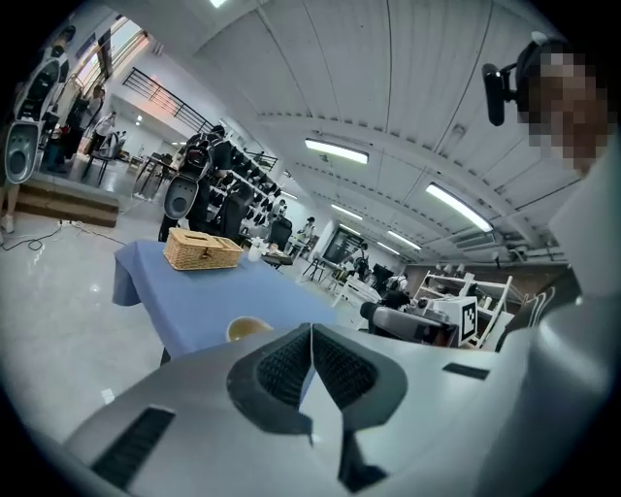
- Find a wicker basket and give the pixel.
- column 201, row 249
